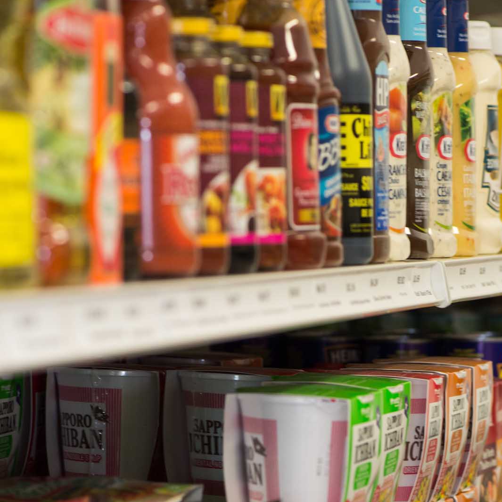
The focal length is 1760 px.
range to the sauce bottle located at (378,65) (meters) ... 1.27
range to the instant noodle cup located at (303,457) (meters) ... 1.22
range to the italian dressing bottle located at (395,116) (meters) ... 1.33
range to the mayonnaise bottle located at (486,139) (meters) ... 1.53
range to the hot sauce bottle located at (300,102) (meters) ... 1.16
